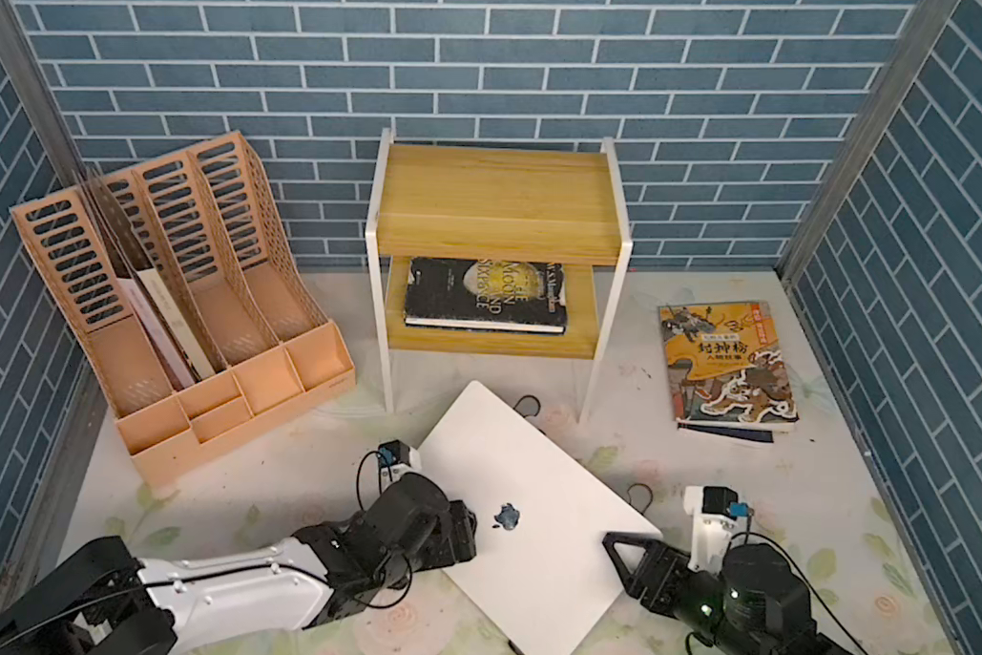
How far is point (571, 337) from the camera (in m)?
0.921
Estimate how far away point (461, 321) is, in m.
0.923
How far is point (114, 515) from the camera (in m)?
0.945
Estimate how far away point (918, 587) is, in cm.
89.0
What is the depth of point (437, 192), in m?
0.861
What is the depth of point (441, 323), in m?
0.936
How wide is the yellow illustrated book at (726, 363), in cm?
17.2
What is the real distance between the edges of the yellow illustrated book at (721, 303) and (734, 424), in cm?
22.1
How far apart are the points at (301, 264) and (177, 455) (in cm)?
45.4
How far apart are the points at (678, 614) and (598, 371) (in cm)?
32.1
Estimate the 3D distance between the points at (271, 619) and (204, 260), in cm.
72.0
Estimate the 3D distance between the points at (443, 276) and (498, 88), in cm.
28.0
